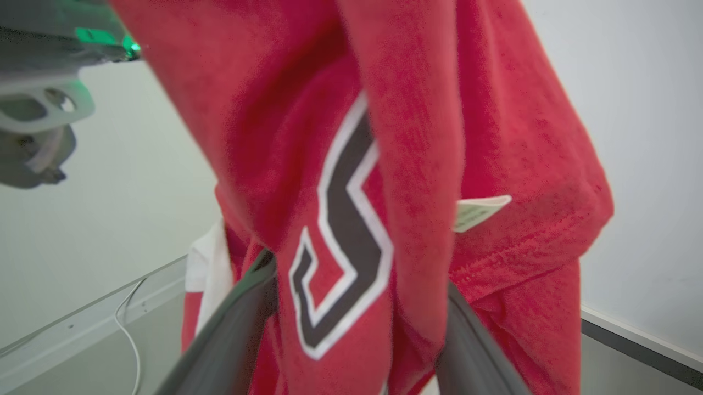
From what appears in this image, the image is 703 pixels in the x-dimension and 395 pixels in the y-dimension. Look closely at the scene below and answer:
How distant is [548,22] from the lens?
1.348 feet

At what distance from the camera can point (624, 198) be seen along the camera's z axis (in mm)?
439

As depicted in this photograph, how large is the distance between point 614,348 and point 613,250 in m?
0.221

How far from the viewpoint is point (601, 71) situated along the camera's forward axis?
391 millimetres

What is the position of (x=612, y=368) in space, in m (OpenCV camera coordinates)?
(0.522, 0.295, 0.496)

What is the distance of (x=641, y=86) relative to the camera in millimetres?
366

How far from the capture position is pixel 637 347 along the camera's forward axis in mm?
509

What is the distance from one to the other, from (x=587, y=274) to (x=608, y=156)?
249 mm

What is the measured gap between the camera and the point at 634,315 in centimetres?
49.9

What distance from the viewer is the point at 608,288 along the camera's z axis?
0.517m

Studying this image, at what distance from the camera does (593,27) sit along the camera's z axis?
1.230 ft

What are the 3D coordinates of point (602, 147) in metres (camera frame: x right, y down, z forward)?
(0.428, -0.123, 0.432)

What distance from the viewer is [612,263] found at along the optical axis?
1.621 ft

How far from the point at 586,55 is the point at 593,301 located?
481 mm

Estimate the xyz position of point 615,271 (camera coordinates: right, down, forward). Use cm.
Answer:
(51.9, 10.2, 49.6)
